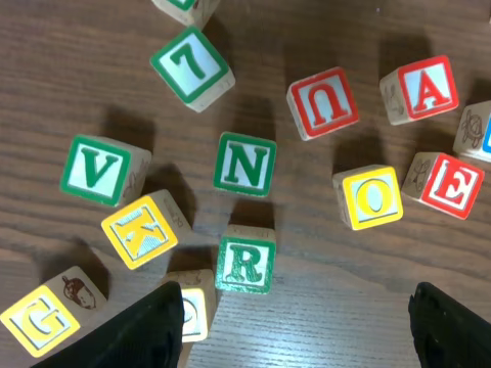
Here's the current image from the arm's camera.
What distance is the red-framed cube at <320, 98> from the camera at? Answer in centimeters. -> About 17.4 cm.
The yellow block at <39, 321> width? Answer in centimeters. -> About 2.9 cm.
Find the distance between the yellow block at <39, 321> and the camera. Answer in centimeters. -> About 17.2 cm.
Let's figure out how wide the red-framed cube at <320, 98> is. Answer in centimeters. -> About 3.3 cm.
How far is it from the yellow block at <39, 321> over to the red-framed cube at <320, 98>? Answer in centimeters. -> About 18.8 cm.
